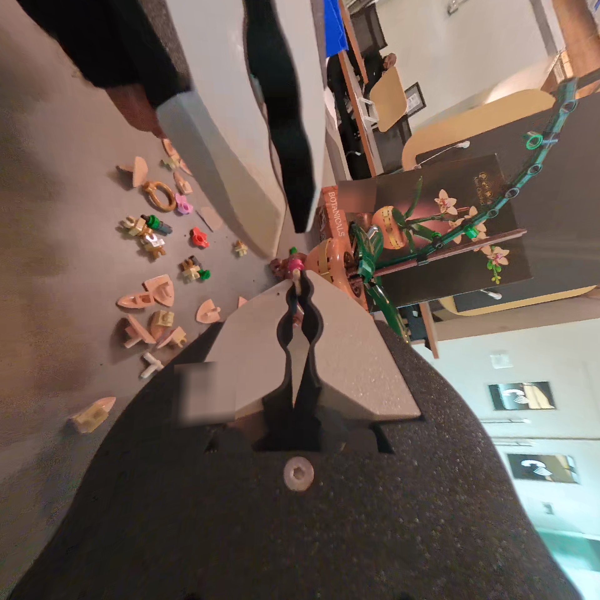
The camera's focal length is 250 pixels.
[request] Let me know the depth of the box at <451, 270>. (Unit: inches) Roughly is fine.
[reply] 14
[request] Which of pixel <522, 194> and pixel <21, 506> is the camera farther from?
[reply] pixel <522, 194>
[request] Is pixel <38, 291> set back farther from the camera than pixel <418, 179>? Answer yes or no.
[reply] no
[request] How far away does pixel <460, 172> sit from the point where this was shot, in inches? Roughly is fine.
[reply] 14
[request] Give me the range from the camera to pixel <428, 358>. (Unit: inches) Roughly is fine.
[reply] 176
[request] Give the depth of pixel <385, 192> relative to the camera. (Unit: inches) Roughly is fine.
[reply] 14
[request] How far is the box at <451, 270> from pixel <418, 179>, in inches? Roughly is fine.
[reply] 5
[request] How far would I have to move to get from pixel <428, 358> to pixel <460, 172> in a straight line, in inches? Roughly is fine.
[reply] 187
